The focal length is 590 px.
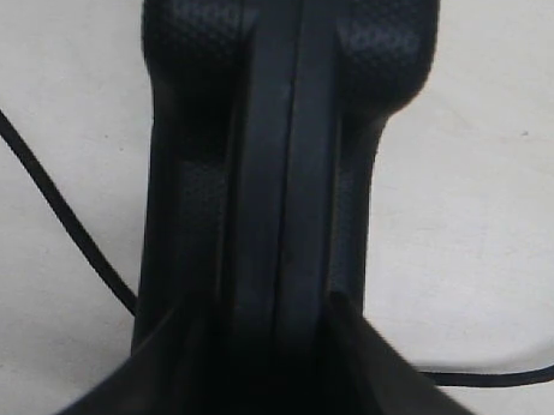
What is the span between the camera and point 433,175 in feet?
1.09

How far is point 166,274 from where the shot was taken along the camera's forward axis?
0.14 meters

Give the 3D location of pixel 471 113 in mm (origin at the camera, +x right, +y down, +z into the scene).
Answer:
(108, -53, 337)

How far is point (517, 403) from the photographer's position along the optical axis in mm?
343

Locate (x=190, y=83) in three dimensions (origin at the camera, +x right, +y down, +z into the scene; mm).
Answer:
(-17, -25, 116)

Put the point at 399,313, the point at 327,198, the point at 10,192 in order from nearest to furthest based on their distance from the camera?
the point at 327,198, the point at 10,192, the point at 399,313

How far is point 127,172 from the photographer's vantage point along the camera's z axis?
30.0 centimetres

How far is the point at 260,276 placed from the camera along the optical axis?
105mm

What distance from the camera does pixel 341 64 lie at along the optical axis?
0.11m

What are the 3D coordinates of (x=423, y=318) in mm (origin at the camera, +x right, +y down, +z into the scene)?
(80, 61, 332)

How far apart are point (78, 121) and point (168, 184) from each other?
179 mm

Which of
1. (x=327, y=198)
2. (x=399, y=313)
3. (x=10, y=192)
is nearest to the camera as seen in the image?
(x=327, y=198)

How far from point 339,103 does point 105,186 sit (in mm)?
210

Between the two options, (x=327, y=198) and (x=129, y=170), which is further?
(x=129, y=170)

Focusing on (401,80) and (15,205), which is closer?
(401,80)

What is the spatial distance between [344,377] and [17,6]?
0.894 feet

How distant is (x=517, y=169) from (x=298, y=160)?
27.0 centimetres

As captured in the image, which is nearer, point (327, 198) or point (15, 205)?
point (327, 198)

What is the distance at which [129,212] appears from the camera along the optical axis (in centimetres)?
30.0

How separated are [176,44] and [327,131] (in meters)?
0.03

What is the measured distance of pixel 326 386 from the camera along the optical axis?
0.10 m

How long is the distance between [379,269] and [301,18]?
0.23m

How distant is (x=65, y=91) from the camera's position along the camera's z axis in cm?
29.4
